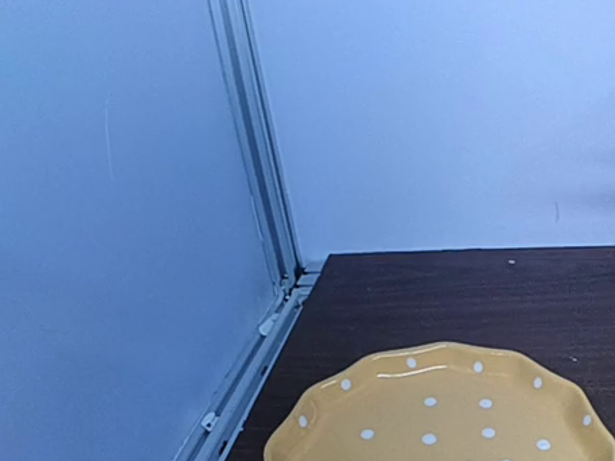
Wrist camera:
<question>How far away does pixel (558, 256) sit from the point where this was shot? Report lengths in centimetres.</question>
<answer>About 41.9cm</answer>
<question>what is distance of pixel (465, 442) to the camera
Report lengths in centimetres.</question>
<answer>About 23.2cm</answer>
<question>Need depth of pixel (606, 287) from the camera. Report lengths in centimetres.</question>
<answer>About 35.3cm</answer>
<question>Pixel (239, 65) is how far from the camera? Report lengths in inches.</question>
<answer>About 18.0in</answer>
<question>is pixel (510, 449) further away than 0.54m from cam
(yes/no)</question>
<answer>No</answer>
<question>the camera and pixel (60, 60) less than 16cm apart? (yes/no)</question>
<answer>No</answer>
